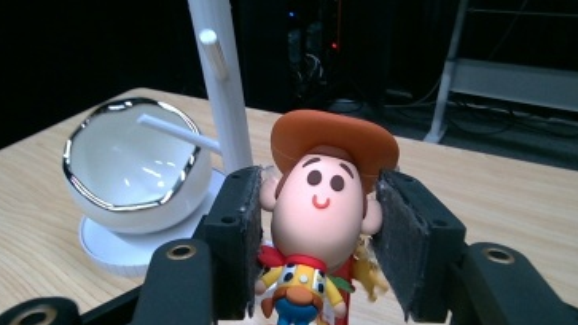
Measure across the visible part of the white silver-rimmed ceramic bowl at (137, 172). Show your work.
Real span: about 12.9 cm
Edge pixels: (105, 103), (167, 227)
Span in the image = sqrt((167 - 105)^2 + (227 - 103)^2) = 139 px
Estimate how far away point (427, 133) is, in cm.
169.6
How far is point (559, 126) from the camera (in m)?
1.690
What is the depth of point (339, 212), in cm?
7.7
